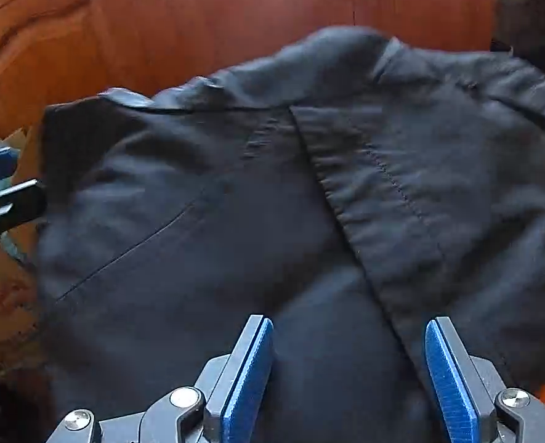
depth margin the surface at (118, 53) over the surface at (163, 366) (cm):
40.3
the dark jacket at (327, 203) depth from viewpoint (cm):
15.1
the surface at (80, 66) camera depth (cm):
51.8
